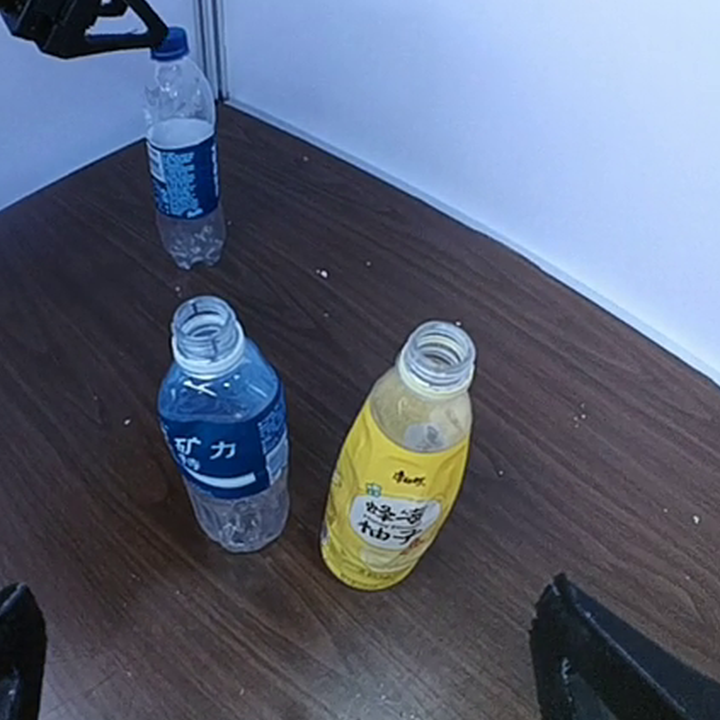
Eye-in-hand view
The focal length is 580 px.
[request] Moving the blue cap at (179, 50) away from the photo's centre by pushing: which side is the pusher on, right or left?
(1) right (2) left
[reply] 1
[request] Ranking the objects by how close they appear to the image's bottom edge, closest first, does the blue cap at (179, 50) rank above the yellow bottle at (399, 475)?
(1) no (2) yes
[reply] 1
[request] If you flipped this picture across its horizontal axis, on which side of the blue cap at (179, 50) would the yellow bottle at (399, 475) be: right or left?
(1) right (2) left
[reply] 1
[request] In a nearest-first ordering of the yellow bottle at (399, 475) and the blue cap at (179, 50) by distance from the camera, would placing the blue cap at (179, 50) first be correct or wrong?
(1) wrong (2) correct
[reply] 1
[request] Cropping slivers off the image's lower edge, which object is lost sooner, the yellow bottle at (399, 475) or the blue cap at (179, 50)?
(1) the blue cap (2) the yellow bottle
[reply] 2
[request] In a depth map from this camera where larger values mean farther, would the blue cap at (179, 50) have a larger value than the yellow bottle at (399, 475)?
(1) no (2) yes
[reply] 2
